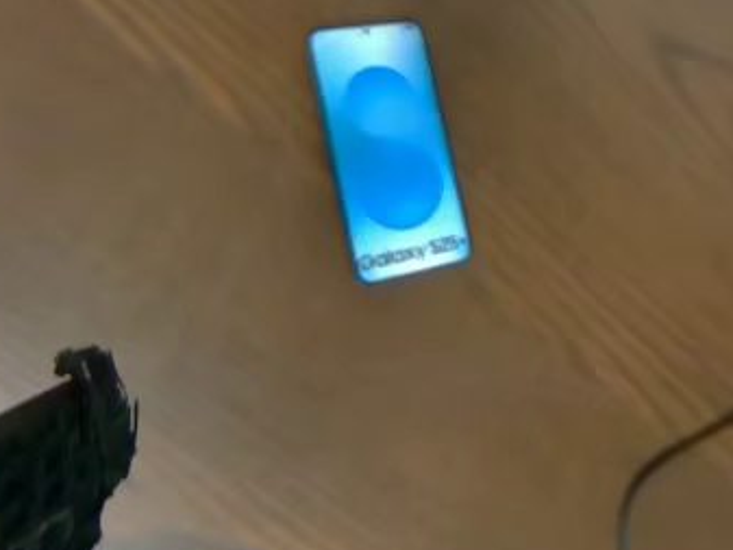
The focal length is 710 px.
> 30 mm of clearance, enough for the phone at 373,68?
no
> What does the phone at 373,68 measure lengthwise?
The physical length of the phone at 373,68 comes to roughly 0.155 m.
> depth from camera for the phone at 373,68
The range from the camera to the phone at 373,68 is 0.439 m.
